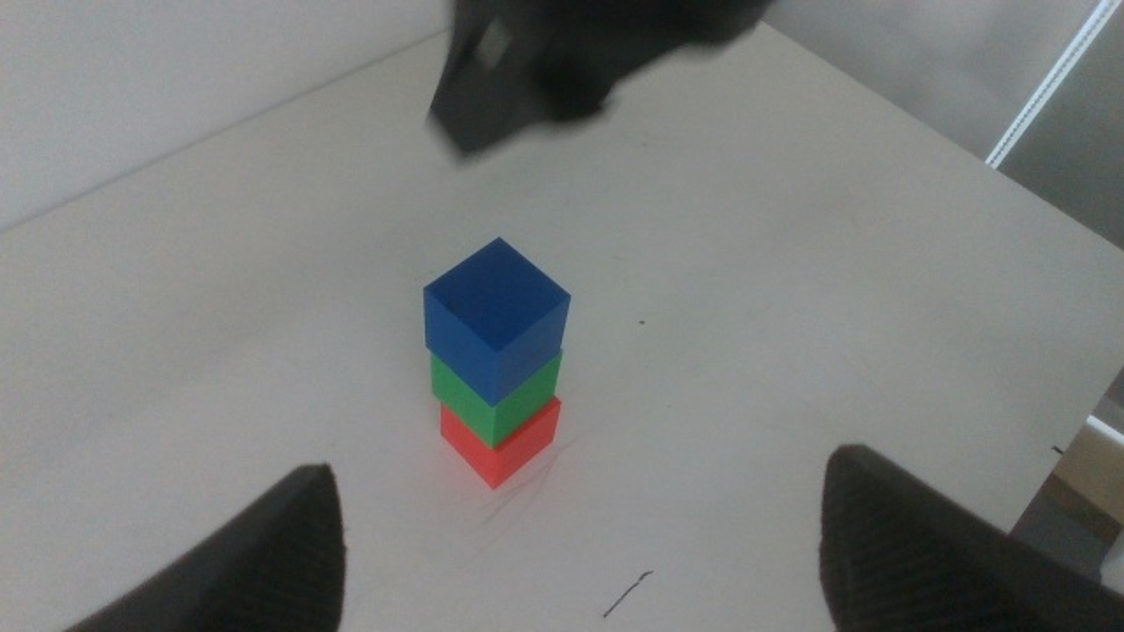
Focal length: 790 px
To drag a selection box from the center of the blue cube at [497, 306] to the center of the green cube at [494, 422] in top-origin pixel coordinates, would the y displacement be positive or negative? Positive.
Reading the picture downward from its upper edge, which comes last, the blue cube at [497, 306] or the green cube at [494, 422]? The green cube.
